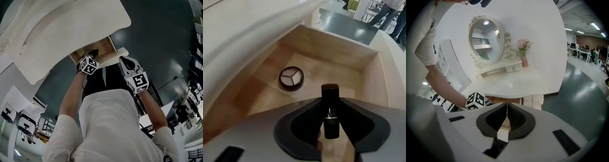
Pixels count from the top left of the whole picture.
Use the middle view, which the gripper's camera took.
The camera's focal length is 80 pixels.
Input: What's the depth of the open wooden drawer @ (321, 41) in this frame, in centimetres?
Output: 16.8
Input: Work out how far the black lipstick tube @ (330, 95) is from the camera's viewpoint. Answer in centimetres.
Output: 10.4
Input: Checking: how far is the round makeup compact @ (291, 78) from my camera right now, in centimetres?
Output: 19.2
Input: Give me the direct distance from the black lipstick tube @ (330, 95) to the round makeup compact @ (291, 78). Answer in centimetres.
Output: 11.0
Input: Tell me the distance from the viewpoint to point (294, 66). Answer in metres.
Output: 0.199
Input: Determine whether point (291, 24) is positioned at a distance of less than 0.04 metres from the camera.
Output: no
